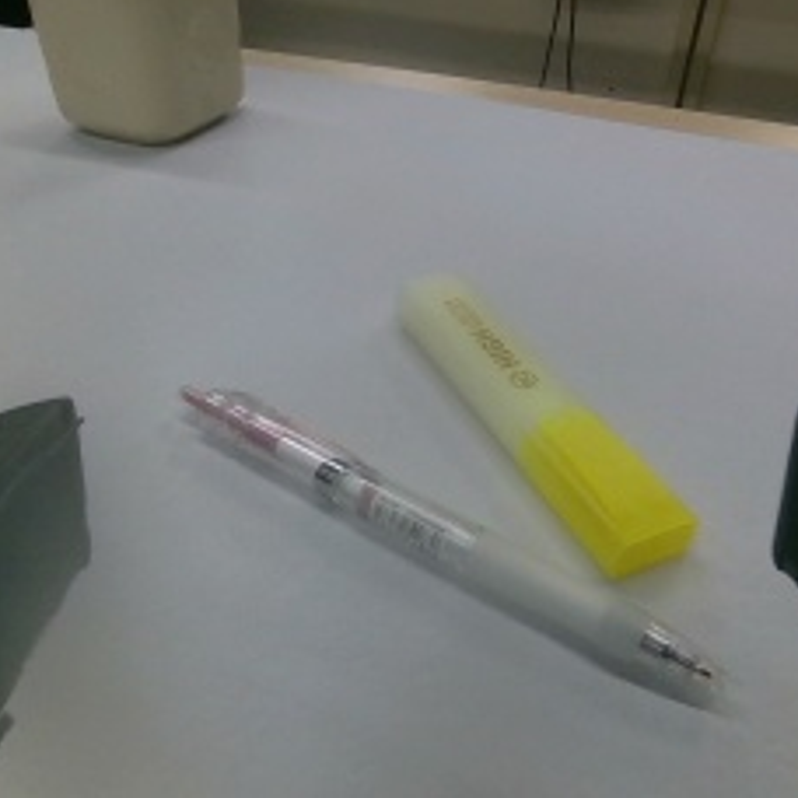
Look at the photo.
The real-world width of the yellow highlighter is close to 21 mm.
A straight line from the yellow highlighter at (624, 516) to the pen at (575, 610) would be 25 mm long.
